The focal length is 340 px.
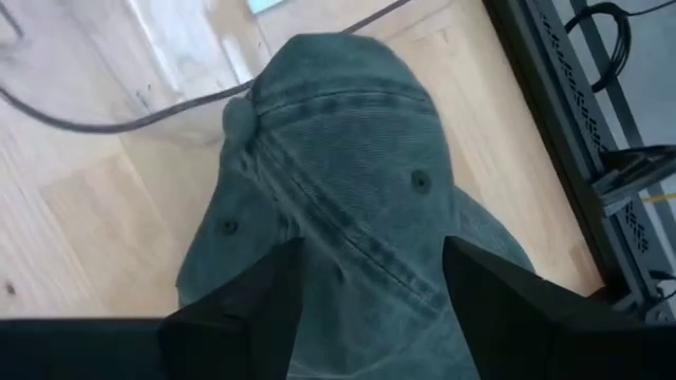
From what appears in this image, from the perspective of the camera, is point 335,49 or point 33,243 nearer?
point 335,49

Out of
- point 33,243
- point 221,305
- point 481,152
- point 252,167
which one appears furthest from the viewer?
point 481,152

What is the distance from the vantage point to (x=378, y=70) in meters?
0.118

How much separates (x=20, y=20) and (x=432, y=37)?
9.31 inches

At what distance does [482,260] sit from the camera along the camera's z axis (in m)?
0.083

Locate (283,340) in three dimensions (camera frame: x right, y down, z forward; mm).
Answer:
(-13, 35, 80)

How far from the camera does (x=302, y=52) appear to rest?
0.115 meters

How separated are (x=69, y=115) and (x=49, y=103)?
1.1 centimetres

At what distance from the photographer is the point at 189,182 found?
19.3 cm

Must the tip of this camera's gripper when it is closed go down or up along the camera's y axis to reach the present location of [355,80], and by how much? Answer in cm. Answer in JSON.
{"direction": "up", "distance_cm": 5.5}

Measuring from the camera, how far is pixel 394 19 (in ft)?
0.733

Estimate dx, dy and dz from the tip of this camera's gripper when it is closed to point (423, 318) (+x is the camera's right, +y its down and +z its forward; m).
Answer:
(0.019, 0.026, 0.010)

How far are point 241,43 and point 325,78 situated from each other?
0.385ft

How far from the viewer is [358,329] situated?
0.395 ft

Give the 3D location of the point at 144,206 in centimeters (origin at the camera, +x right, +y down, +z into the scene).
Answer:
(-10.8, 0.8, 18.8)

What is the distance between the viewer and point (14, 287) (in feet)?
0.573

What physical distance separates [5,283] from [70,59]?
0.400 ft

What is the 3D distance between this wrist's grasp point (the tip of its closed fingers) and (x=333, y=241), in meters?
0.013

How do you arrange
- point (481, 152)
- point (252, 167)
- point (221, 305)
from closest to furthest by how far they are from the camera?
point (221, 305)
point (252, 167)
point (481, 152)

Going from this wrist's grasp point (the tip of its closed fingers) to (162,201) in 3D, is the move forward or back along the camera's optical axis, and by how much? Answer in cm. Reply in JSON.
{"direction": "forward", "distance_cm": 8.1}

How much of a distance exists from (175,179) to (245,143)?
10.1 cm

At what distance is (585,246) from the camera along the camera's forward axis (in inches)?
9.76

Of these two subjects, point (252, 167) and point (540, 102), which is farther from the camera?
point (540, 102)

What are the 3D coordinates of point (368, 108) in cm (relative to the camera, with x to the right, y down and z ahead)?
(0.9, -2.8, 11.3)

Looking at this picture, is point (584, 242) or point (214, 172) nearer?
point (214, 172)

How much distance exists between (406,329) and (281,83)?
0.094 meters

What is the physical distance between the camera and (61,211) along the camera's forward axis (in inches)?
7.09
